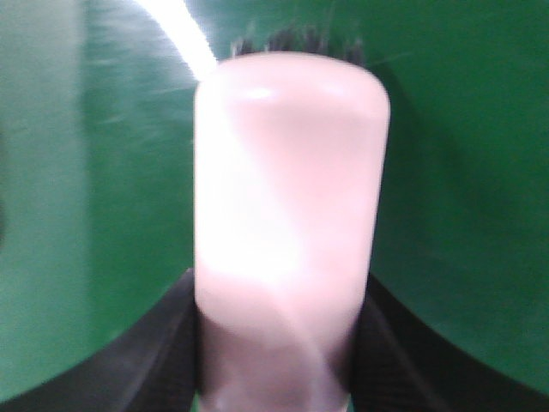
Can you tell me whether the point at (x=285, y=227) or the point at (x=532, y=288) is closer to the camera? In this photo, of the point at (x=285, y=227) and the point at (x=532, y=288), the one closer to the camera is the point at (x=285, y=227).
Which lies at the greater depth: the point at (x=401, y=299) or the point at (x=208, y=228)? Of the pair the point at (x=401, y=299) and the point at (x=208, y=228), the one farther out is the point at (x=401, y=299).
If I'm looking through this camera, how far away is the point at (x=143, y=330)? The point at (x=143, y=330) lies at roughly 8.6 cm from the camera.
Estimate the distance between the camera and the point at (x=523, y=124). The distance from the camera to the point at (x=523, y=124) comes out to 14.3 cm.
Please tell me the depth of the point at (x=88, y=154) as seen from the camera. The point at (x=88, y=154) is at a depth of 16.0 cm.
